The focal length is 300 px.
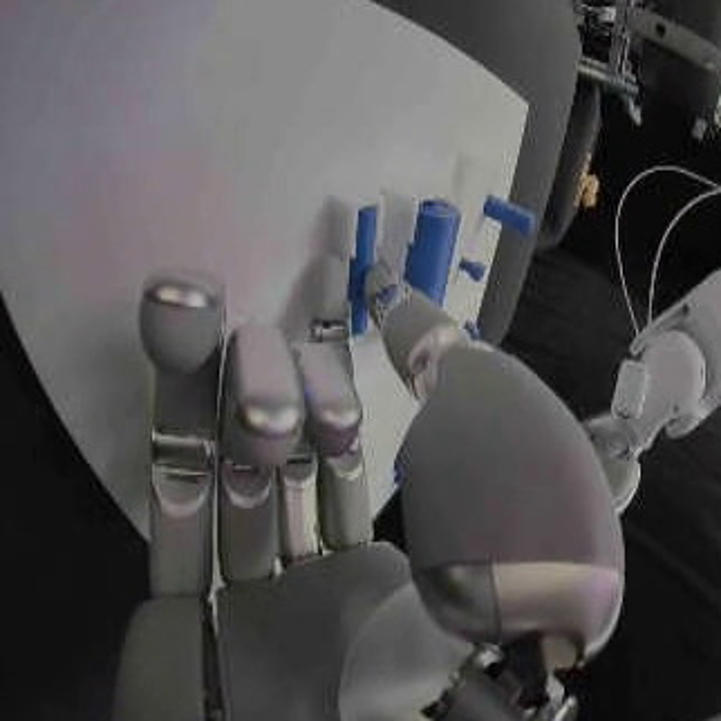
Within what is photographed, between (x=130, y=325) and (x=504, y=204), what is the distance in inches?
9.66

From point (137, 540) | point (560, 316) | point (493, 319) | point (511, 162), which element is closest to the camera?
point (137, 540)

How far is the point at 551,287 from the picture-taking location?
1.737 m

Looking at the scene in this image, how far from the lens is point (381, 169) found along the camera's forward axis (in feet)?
0.420

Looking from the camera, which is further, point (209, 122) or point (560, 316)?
point (560, 316)

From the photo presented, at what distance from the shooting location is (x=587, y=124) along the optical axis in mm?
902

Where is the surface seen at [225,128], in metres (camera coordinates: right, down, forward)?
(-0.039, -0.054, 0.072)

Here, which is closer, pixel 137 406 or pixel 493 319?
pixel 137 406

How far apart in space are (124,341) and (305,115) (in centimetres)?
8.2

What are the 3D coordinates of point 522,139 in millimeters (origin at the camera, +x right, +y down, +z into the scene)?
(177, -197, 270)

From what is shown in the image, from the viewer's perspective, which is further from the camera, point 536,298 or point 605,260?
point 605,260

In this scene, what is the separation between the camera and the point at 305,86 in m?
0.085

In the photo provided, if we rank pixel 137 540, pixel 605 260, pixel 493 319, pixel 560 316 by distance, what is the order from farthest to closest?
pixel 605 260
pixel 560 316
pixel 493 319
pixel 137 540

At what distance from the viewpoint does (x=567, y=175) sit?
1.042 metres

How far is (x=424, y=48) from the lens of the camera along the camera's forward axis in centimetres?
11.4

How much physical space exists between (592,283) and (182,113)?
2.589 meters

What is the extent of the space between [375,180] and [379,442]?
0.182 m

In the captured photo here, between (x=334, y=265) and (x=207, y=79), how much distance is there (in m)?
0.080

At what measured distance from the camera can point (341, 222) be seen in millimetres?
123

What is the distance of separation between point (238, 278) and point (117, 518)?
0.090 m

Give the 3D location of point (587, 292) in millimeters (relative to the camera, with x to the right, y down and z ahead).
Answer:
(1621, -407, 1763)

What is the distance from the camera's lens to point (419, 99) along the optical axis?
12.7 centimetres

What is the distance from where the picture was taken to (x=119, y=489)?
0.276 ft
